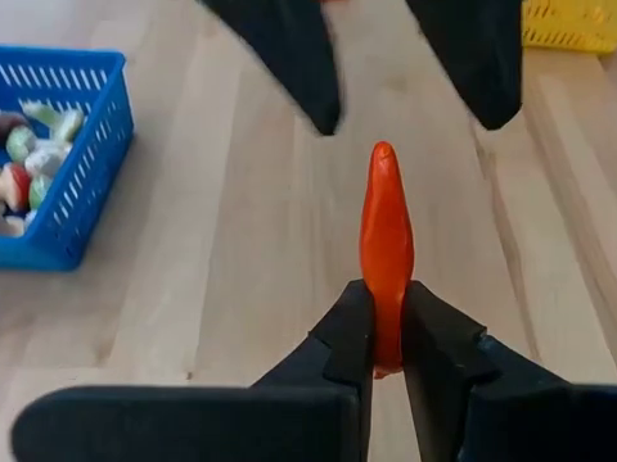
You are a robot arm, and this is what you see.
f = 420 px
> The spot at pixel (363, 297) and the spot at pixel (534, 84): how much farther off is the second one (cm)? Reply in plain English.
It's 25.6 centimeters farther away.
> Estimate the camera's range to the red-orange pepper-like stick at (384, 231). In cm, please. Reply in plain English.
I'd say 9.4 centimeters.
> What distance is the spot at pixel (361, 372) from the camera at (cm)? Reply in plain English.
The camera is 6.3 centimeters from the spot at pixel (361, 372).
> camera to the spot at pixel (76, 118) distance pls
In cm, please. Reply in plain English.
It's 30.9 centimeters away.
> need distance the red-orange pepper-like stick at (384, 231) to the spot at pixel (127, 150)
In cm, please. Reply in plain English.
approx 27.7 centimeters
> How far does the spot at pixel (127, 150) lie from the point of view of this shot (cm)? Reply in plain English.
Estimated at 31.9 centimeters.
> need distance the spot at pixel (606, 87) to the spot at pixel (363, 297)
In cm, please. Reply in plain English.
Just about 38.2 centimeters.
